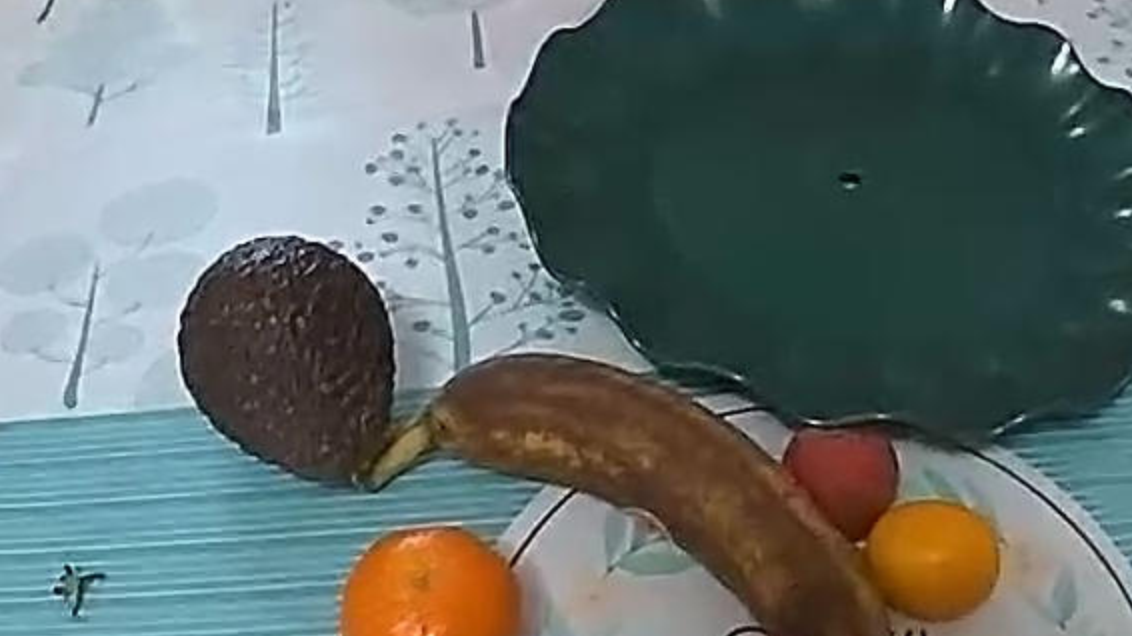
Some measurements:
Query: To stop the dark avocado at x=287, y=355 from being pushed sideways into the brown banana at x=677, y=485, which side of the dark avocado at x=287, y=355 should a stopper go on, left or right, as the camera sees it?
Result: right
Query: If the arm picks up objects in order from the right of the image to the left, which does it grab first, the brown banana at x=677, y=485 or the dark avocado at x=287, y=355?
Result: the brown banana
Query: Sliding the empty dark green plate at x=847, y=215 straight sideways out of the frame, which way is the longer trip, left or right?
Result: left
